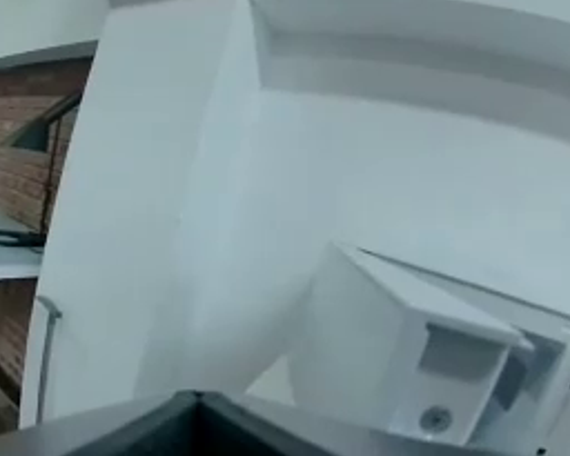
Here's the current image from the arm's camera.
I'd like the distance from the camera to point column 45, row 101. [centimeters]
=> 104.5cm
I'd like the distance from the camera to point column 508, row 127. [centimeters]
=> 63.3cm
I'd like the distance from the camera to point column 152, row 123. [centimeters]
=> 64.1cm
